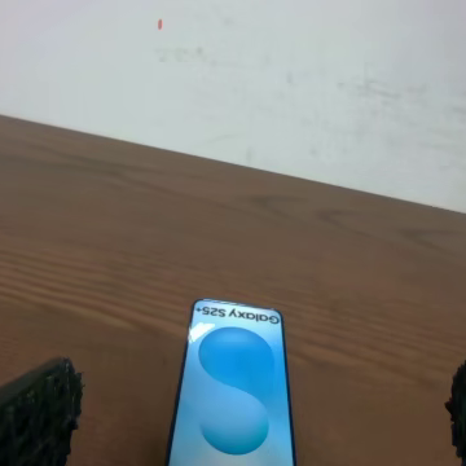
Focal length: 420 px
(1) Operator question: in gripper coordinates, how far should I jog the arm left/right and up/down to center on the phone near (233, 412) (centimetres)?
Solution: left by 2.2 centimetres and down by 14.7 centimetres
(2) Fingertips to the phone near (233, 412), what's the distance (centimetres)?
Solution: 19.1 centimetres
